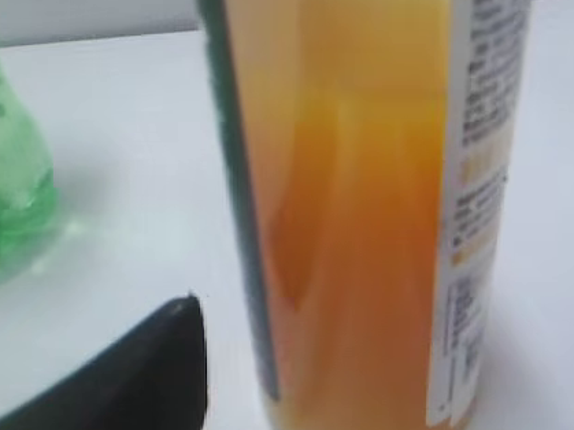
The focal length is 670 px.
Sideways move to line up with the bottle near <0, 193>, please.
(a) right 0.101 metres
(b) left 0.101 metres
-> (b) left 0.101 metres
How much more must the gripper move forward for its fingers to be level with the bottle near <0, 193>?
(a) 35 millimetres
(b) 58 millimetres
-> (b) 58 millimetres
